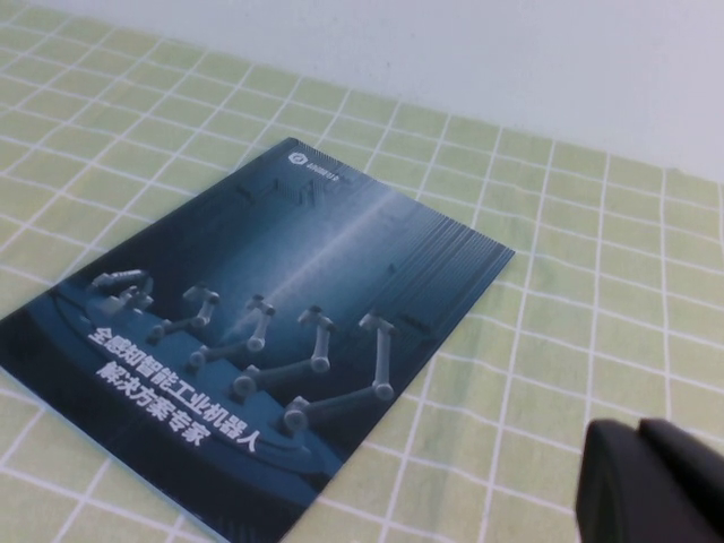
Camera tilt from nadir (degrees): 46°
